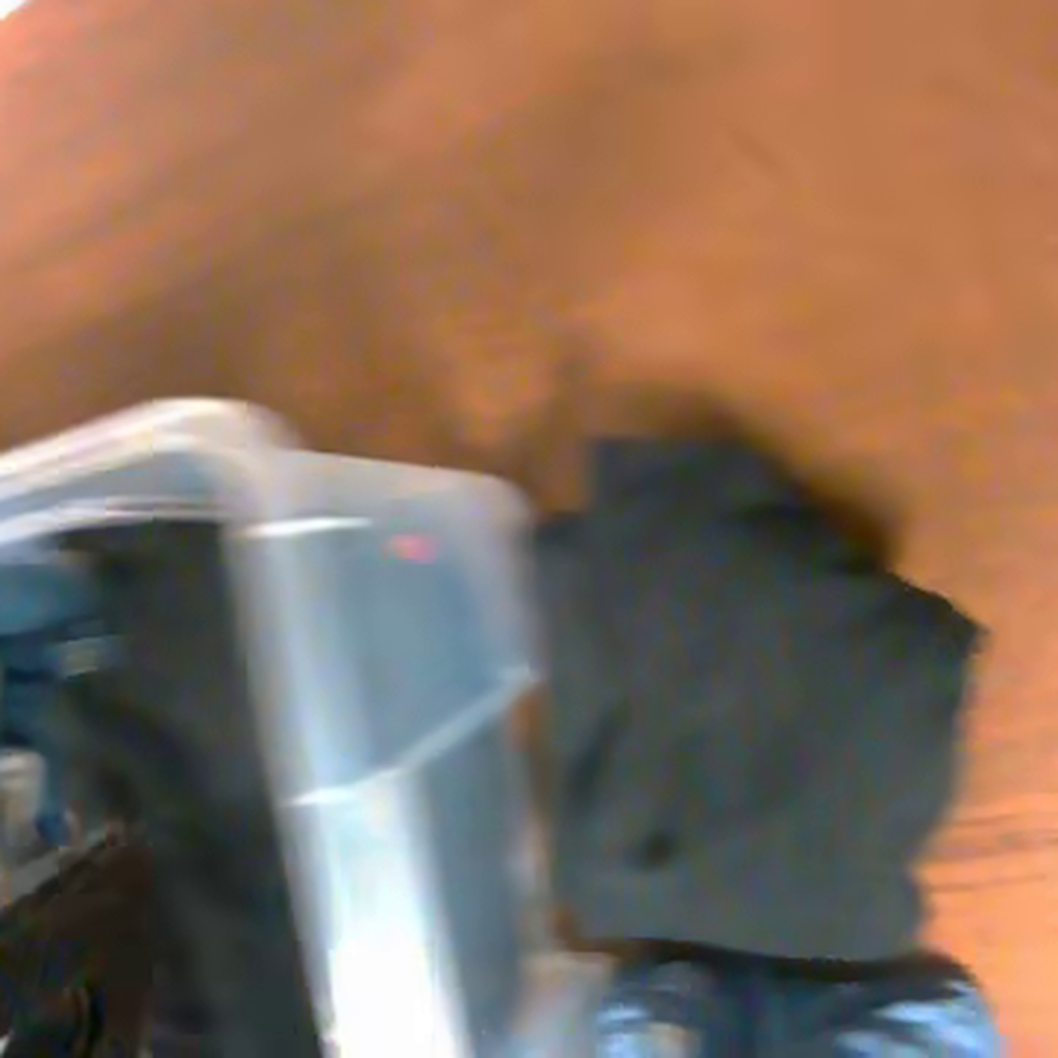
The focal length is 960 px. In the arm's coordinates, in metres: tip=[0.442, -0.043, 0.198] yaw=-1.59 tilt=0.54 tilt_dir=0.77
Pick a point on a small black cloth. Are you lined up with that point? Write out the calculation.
Small black cloth: at (756, 662)
Going straight down, the gripper lands at: (856, 642)
Offset right in the picture ~ -0.025 m
Offset up in the picture ~ -0.007 m
Picture right, in the arm's axes = (cos(yaw), sin(yaw)) = (cos(-1.59), sin(-1.59)) = (-0.019, -1.000)
Picture up, in the arm's axes = (-sin(yaw), cos(yaw)) = (1.000, -0.019)
Move = offset right * picture right + offset up * picture up = -0.025 * (-0.019, -1.000) + (-0.007) * (1.000, -0.019) = (-0.007, 0.025) m
Target = tip + move = (0.442, -0.043) + (-0.007, 0.025) = (0.435, -0.018) m
Length of the move = sqrt((-0.007)**2 + 0.025**2) = 0.026 m
Lined up (within 0.02 m)? 0.026 >= 0.02, so no
